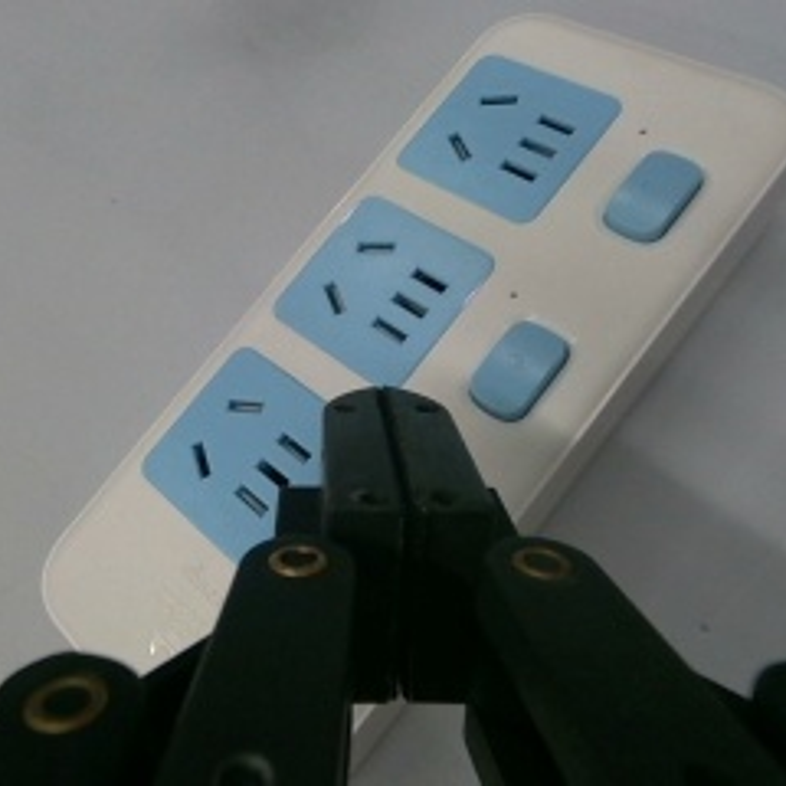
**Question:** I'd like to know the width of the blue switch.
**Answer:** I'd estimate 0.5 inches.

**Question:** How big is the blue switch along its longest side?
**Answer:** Around 0.7 inches long.

